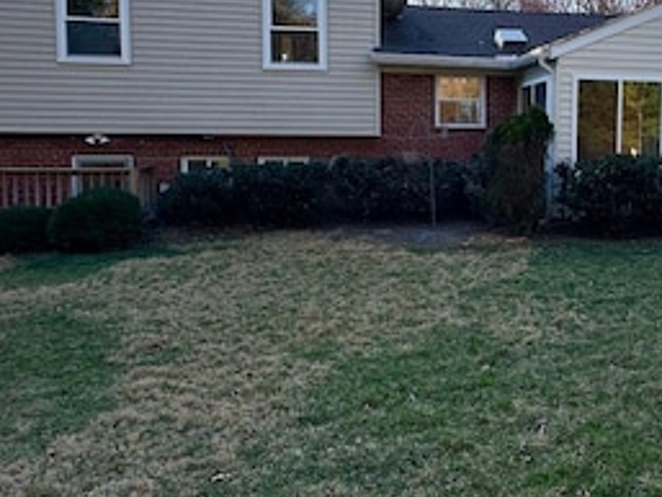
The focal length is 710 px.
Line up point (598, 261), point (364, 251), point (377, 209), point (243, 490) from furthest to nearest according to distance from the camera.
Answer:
point (377, 209), point (364, 251), point (598, 261), point (243, 490)

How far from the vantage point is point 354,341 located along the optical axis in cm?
591

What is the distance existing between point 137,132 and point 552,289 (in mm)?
9323

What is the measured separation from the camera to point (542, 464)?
11.6ft

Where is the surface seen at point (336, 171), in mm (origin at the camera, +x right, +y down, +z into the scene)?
(181, -1337, 12279)

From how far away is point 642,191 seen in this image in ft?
31.9

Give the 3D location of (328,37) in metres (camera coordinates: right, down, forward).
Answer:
(0.03, -4.08, 13.77)

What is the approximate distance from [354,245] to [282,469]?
21.2 ft

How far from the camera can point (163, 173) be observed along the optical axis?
14.1m

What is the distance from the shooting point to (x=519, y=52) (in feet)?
46.5

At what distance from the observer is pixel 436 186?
40.2ft

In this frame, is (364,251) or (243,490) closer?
(243,490)

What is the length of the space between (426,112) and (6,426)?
10.8m

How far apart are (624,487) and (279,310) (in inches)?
167

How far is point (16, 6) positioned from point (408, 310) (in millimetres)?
10365

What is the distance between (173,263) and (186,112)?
5155 millimetres

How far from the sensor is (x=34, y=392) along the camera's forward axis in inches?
214

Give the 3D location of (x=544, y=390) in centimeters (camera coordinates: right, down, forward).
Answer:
(137, 90, 444)

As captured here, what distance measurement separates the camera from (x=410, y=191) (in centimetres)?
1230

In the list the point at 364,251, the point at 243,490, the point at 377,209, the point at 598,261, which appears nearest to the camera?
the point at 243,490

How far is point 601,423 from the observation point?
3.87 metres

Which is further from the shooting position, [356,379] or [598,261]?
[598,261]
